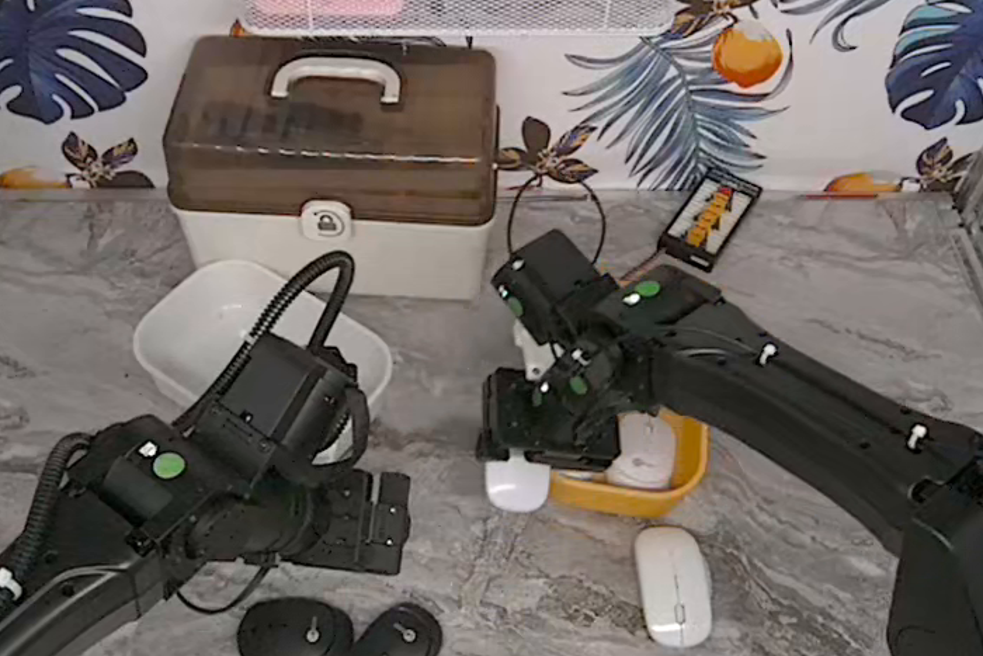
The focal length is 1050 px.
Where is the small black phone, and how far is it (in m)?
(712, 215), 1.199 m
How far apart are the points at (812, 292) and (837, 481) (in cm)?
65.8
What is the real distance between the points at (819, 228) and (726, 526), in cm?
41.8
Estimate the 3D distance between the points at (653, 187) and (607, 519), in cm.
46.1
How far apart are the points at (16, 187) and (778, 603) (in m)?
0.960
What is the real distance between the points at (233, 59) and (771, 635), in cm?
74.7
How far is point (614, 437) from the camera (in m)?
0.816
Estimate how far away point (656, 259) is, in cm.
117.3
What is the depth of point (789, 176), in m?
1.249
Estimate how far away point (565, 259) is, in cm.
72.9
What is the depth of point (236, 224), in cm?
102.2
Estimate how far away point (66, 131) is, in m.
1.207
